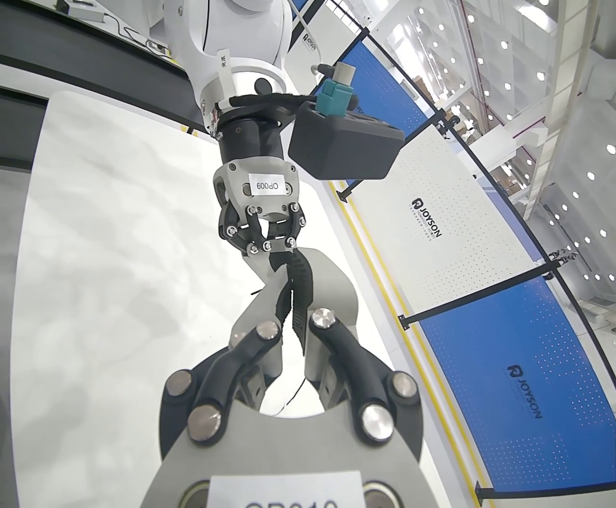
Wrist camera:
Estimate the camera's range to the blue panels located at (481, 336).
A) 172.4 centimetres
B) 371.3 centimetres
A)
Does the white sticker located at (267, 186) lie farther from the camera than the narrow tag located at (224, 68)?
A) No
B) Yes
B)
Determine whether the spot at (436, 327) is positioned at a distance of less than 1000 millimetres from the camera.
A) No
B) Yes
A)
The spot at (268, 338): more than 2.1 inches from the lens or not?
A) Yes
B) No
A)
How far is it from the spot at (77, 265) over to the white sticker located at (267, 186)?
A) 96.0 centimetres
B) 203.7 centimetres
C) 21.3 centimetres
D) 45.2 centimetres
C)
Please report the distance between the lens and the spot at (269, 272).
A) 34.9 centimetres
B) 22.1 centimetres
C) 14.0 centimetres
B)
